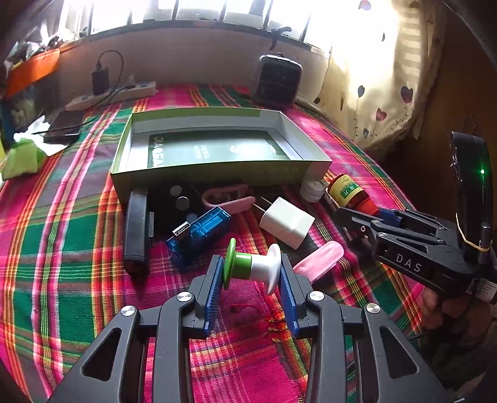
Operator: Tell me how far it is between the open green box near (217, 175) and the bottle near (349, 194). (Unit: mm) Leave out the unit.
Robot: 130
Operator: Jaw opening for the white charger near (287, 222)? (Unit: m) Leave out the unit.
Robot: 0.039
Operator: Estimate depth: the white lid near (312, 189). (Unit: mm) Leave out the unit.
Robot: 202
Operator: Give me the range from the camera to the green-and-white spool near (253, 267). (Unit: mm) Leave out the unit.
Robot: 110
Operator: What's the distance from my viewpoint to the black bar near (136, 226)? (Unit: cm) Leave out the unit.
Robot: 11.8
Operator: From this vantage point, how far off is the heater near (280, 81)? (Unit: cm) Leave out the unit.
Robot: 37.7
